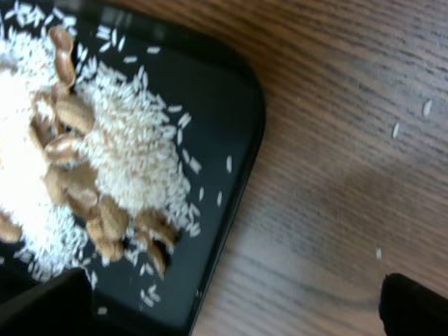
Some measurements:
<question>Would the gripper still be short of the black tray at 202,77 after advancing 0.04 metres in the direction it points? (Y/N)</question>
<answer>Y</answer>
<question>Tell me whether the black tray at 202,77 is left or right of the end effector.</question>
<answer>left</answer>
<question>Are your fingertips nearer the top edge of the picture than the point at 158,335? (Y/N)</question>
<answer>Y</answer>
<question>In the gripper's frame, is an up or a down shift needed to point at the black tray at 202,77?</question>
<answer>up</answer>
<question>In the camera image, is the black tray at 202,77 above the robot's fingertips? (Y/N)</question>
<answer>Y</answer>
